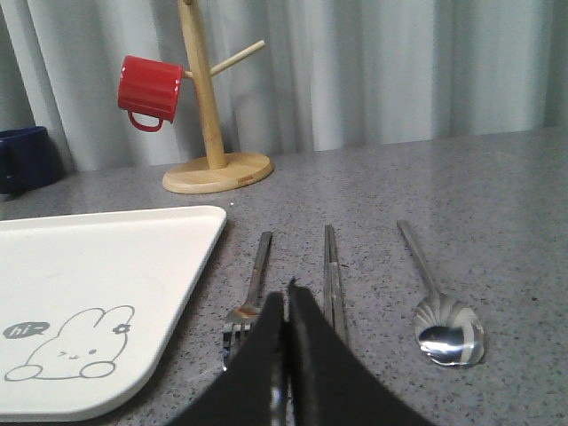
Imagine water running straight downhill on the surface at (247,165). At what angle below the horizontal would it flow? 1°
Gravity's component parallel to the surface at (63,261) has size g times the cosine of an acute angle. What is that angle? 89°
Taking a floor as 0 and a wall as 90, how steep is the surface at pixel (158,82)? 74°
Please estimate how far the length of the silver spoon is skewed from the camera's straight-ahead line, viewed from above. 9°
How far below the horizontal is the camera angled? 23°
